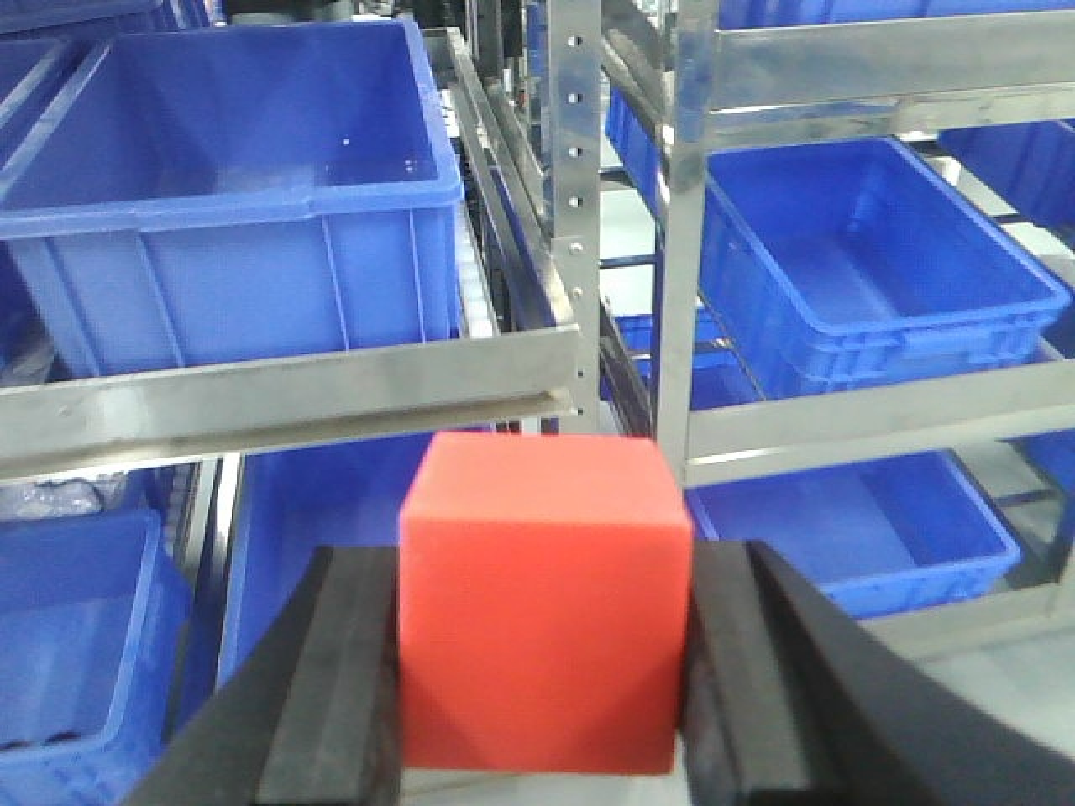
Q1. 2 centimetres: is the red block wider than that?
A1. Yes.

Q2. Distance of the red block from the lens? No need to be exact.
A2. Estimated at 11 centimetres.

